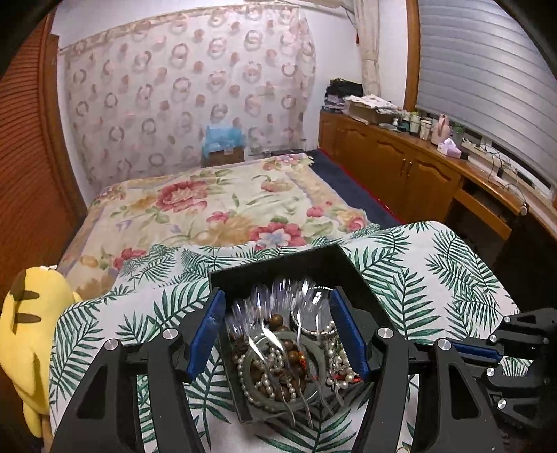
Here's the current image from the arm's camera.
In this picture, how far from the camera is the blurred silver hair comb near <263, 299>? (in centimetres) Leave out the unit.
19.9
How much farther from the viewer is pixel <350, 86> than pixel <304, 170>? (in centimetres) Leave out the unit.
39.7
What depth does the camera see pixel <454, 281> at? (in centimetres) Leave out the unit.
23.2
